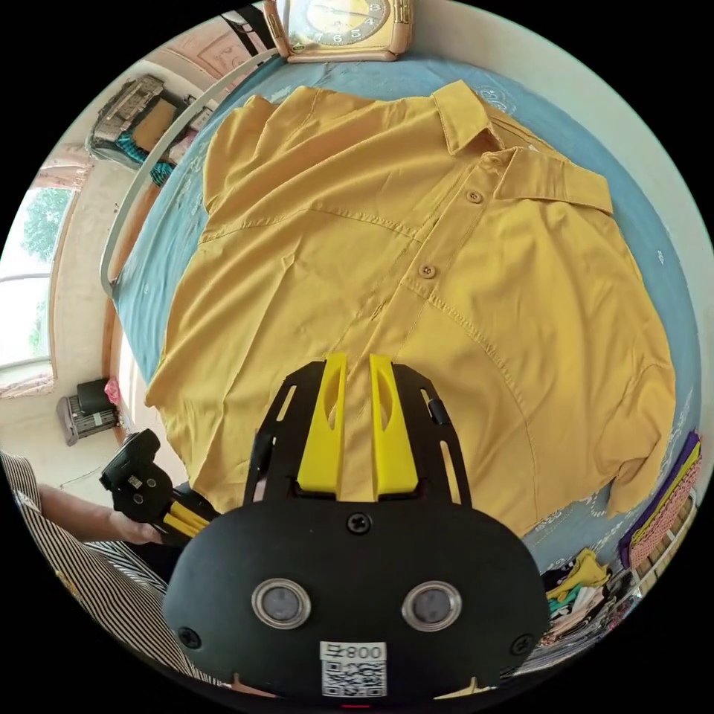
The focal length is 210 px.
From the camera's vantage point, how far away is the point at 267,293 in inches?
8.08

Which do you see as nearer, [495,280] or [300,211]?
[495,280]

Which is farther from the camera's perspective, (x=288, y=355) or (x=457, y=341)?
(x=288, y=355)

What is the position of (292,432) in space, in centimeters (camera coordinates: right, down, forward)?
(-2.5, 2.7, 7.3)

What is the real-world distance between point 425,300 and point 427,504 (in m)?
0.154

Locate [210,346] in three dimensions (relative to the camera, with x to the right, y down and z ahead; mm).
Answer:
(-199, -20, 236)

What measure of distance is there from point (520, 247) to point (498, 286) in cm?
4.8

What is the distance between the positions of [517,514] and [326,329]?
11.98 inches

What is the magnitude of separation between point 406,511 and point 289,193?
0.276 m

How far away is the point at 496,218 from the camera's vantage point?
0.459 feet

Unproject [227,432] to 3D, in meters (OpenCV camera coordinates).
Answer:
(-0.178, 0.096, 0.240)

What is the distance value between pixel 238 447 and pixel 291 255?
24.9 centimetres

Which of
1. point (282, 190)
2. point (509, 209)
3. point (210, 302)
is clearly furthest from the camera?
point (210, 302)

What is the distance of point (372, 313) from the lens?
18.0 cm

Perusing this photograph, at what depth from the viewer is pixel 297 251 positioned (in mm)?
189

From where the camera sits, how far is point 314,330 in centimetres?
19.6

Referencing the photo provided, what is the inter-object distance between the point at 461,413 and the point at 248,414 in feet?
0.771

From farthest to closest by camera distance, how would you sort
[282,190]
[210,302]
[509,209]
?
1. [210,302]
2. [282,190]
3. [509,209]

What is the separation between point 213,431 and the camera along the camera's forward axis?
0.248m

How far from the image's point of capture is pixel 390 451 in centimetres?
6.8

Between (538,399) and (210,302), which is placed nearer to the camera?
(538,399)

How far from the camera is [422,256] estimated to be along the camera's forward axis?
163 millimetres

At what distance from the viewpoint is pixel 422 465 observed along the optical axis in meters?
0.064
